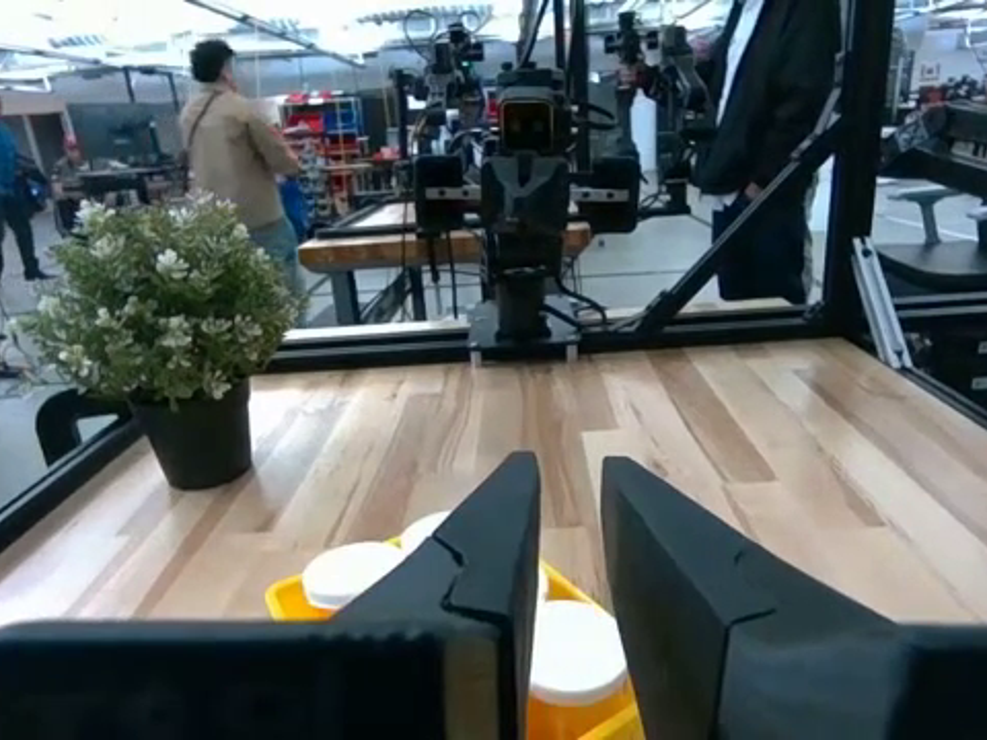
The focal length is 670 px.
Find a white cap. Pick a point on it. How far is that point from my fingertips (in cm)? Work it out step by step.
Where the fingertips would meet: pixel (578, 492), depth ≈ 11.0 cm
White cap: pixel (350, 566), depth ≈ 28.9 cm
Forward = object depth − fingertip depth = 28.9 − 11.0 = 17.9 cm
Right of the fingertips ≈ -8.2 cm
Down from the fingertips ≈ 6.4 cm
Distance = √(forward² + right² + down²) = √(17.9² + (-8.2)² + 6.4²) = 20.7 cm
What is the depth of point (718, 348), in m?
0.731
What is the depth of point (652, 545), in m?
0.077
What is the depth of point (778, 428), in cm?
53.7
